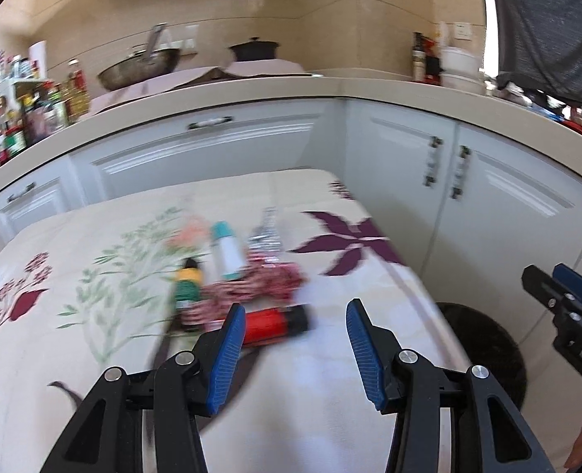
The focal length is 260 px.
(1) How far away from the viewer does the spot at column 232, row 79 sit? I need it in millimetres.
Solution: approximately 575 millimetres
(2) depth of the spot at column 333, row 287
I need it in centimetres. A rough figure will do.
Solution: approximately 20 centimetres
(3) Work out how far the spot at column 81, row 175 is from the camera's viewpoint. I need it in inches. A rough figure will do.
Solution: approximately 19 inches
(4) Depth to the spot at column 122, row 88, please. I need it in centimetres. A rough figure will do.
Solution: approximately 56 centimetres
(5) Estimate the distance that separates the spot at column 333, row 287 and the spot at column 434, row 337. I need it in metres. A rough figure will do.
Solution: approximately 0.09 metres
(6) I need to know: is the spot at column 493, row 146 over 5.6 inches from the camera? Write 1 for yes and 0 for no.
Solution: 1
